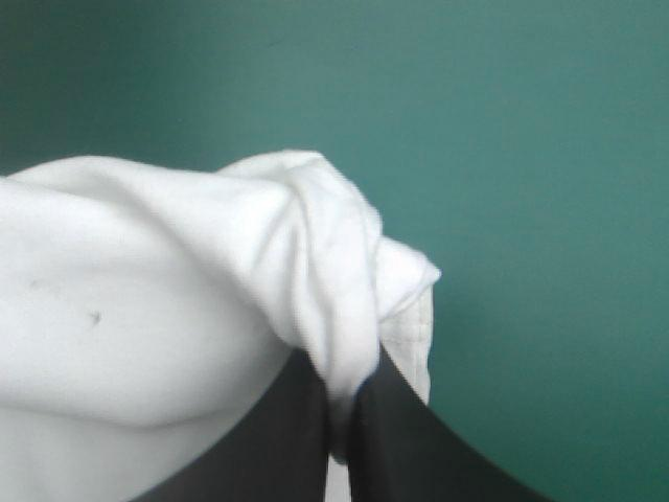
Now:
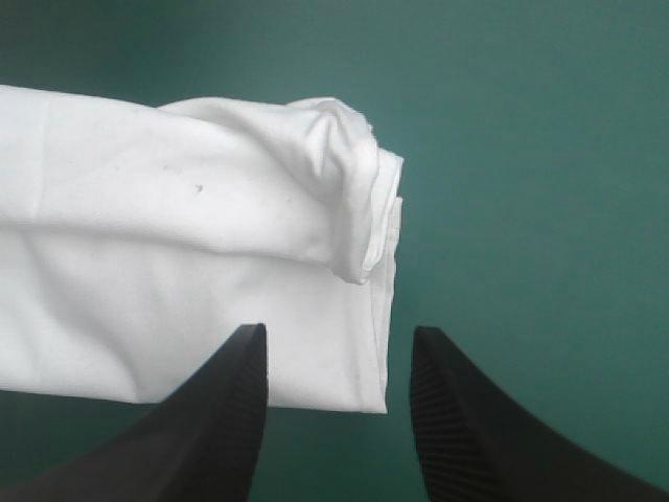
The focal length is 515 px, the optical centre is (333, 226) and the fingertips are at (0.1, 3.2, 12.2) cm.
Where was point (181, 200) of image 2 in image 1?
[66, 340]
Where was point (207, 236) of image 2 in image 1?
[117, 405]
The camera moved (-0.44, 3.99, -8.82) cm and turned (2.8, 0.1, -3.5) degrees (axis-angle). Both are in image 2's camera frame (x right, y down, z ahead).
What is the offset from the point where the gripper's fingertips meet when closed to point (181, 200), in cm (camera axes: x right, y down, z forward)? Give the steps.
Match in image 1: (66, 340)
Lens distortion: small
With the camera's turn undone = (66, 340) rotated by (-2.8, -0.1, 3.5) degrees = (54, 350)
Shift in y = 350 - 200 = 150 px
Pixels from centre = 350 - 226 = 124 px
Depth = (focal length · move down - pixels from centre · move ahead) / shift = (515 · 3.99 - 124 · (-8.82)) / 150 = (2054.85 - (-1093.68)) / 150 = 3148.53 / 150 = 21.0 cm
Right of the camera = (x - centre x) · depth / focal length = (181 - 333) · 21.0 / 515 = -6.2 cm
Down from the camera = (y - centre y) · depth / focal length = (200 - 226) · 21.0 / 515 = -1.1 cm
Offset = (right, down, depth) - fingertips = (-6.2, -1.1, 21.0) - (0.1, 3.2, 12.2) = (-6.3, -4.3, 8.8) cm
Between the fingers? no
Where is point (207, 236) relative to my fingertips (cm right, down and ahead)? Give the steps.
Match in image 1: (117, 405)
Lens distortion: small
With the camera's turn undone = (117, 405) rotated by (-2.8, -0.1, 3.5) degrees = (101, 420)
Shift in y = 420 - 236 = 184 px
Pixels from centre = 420 - 226 = 194 px
Depth = (focal length · move down - pixels from centre · move ahead) / shift = (515 · 3.99 - 194 · (-8.82)) / 184 = (2054.85 - (-1711.08)) / 184 = 3765.93 / 184 = 20.5 cm
Right of the camera = (x - centre x) · depth / focal length = (207 - 333) · 20.5 / 515 = -5.0 cm
Down from the camera = (y - centre y) · depth / focal length = (236 - 226) · 20.5 / 515 = 0.4 cm
Offset = (right, down, depth) - fingertips = (-5.0, 0.4, 20.5) - (0.1, 3.2, 12.2) = (-5.1, -2.8, 8.3) cm
Between the fingers? no
